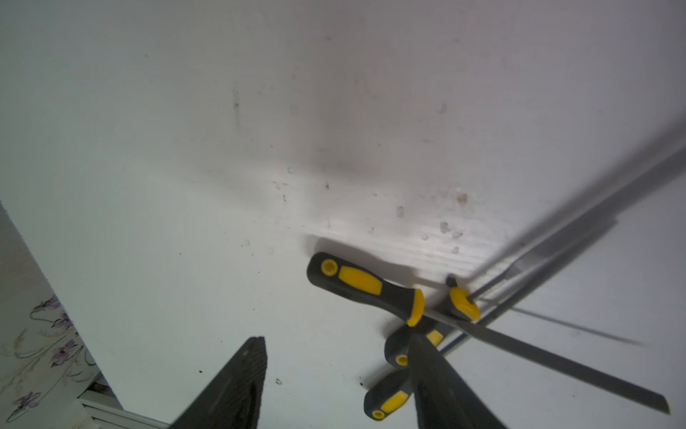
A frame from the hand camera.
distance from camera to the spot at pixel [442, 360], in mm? Estimated at 76 millimeters.
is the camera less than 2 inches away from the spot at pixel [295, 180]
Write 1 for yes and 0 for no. 0
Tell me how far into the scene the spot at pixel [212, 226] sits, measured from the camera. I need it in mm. 141 millimeters or so.
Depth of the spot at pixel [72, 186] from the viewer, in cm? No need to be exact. That's 15 centimeters.
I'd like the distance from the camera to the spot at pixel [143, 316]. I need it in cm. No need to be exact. The spot at pixel [143, 316] sits about 20 centimeters away.
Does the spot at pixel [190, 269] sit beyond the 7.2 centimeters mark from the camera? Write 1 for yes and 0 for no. 1
